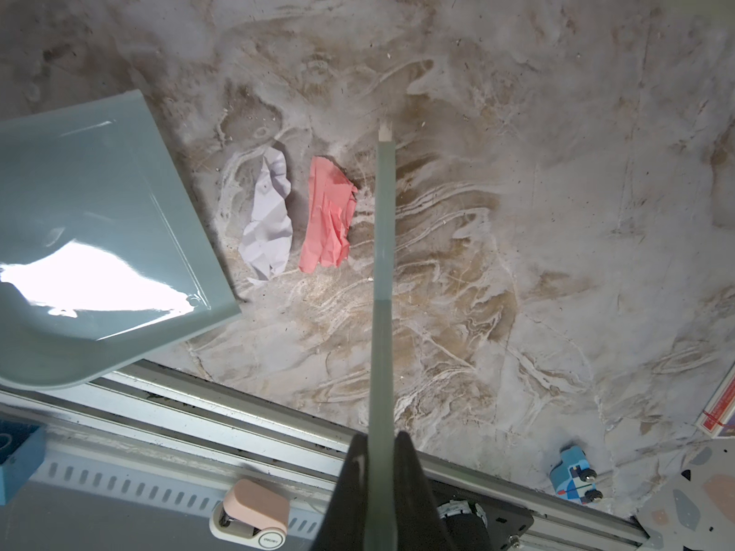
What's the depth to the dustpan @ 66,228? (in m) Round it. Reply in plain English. Looks like 0.18 m.
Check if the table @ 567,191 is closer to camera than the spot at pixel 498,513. yep
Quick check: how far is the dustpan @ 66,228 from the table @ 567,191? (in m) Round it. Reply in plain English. Just about 0.32 m.
